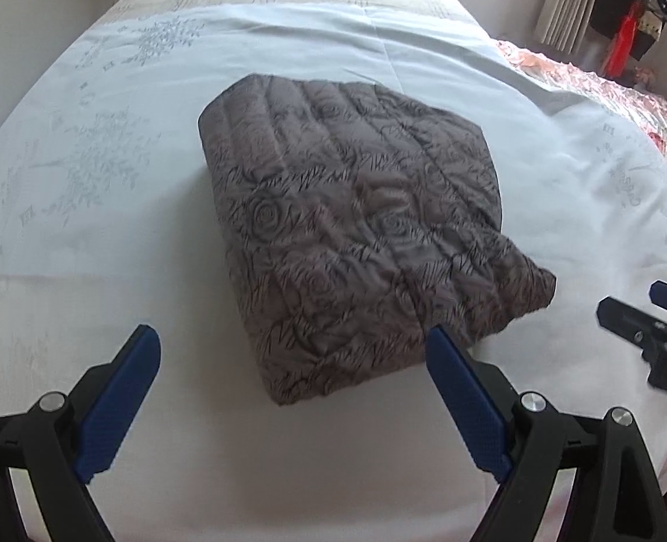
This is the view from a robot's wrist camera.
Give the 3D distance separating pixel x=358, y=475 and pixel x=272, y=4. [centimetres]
Best guess: 81.5cm.
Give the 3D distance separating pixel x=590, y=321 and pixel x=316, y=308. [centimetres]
Best guess: 31.4cm.
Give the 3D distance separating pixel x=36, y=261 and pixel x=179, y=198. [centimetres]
Best guess: 18.4cm.
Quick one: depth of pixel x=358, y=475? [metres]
About 0.244m from the camera.
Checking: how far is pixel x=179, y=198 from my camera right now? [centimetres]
Pixel x=179, y=198 sits about 34.6cm away.
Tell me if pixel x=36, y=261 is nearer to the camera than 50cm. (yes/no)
yes
